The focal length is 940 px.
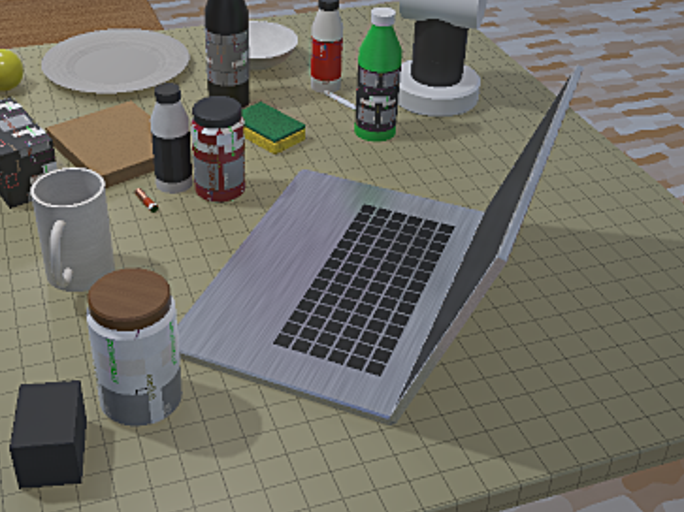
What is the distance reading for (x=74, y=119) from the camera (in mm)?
1231

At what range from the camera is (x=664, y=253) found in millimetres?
1084

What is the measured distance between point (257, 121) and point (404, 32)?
41.4 centimetres

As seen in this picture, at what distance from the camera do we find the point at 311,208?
1.105 meters

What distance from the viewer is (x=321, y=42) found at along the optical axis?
4.306 ft

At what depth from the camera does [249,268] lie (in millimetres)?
1010

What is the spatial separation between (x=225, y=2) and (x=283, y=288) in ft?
1.458

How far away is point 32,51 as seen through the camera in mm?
1435

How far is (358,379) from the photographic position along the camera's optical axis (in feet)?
2.904

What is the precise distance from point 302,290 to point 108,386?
0.815ft

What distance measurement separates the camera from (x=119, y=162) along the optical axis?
115.1 cm

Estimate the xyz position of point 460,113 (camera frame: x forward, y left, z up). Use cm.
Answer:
(132.0, -16.6, 20.0)

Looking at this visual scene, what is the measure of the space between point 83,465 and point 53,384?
74 mm

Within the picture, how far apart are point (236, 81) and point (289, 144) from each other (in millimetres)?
132

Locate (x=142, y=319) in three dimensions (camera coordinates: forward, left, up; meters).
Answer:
(0.766, 0.164, -0.052)

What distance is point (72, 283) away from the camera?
3.204 feet

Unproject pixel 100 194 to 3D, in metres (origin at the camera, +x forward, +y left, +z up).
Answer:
(0.941, 0.245, 0.062)
